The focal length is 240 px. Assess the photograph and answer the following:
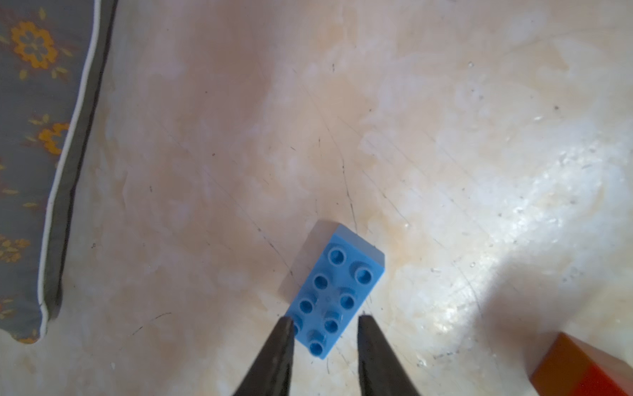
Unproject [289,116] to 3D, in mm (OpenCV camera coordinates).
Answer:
(-16, -46, 142)

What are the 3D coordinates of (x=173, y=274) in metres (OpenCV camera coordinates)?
(-0.105, 0.053, 0.181)

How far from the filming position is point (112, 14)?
0.164 metres

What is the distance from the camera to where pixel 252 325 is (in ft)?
0.553

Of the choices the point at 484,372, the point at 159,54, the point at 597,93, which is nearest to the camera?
the point at 597,93

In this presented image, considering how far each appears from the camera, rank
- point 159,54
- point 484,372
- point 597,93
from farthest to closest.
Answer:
point 159,54 → point 484,372 → point 597,93

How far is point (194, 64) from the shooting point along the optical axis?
15.4cm

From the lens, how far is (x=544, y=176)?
11.2 cm

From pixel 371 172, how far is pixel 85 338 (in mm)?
277

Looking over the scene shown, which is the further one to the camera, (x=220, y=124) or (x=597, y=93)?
(x=220, y=124)

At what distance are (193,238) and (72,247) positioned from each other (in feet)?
0.397

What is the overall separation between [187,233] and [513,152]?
7.94 inches

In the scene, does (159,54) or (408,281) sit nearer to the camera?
(408,281)

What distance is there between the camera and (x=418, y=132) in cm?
12.5

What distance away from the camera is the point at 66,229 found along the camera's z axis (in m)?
0.204

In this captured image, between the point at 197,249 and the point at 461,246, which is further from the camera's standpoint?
the point at 197,249

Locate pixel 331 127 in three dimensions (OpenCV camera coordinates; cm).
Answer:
(0.9, -3.8, 13.6)

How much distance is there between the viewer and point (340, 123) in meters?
0.135

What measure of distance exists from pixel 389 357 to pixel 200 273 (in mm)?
147

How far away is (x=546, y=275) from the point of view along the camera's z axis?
117 mm

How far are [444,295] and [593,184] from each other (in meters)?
0.085

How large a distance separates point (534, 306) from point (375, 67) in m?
0.143

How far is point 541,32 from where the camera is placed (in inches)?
4.13
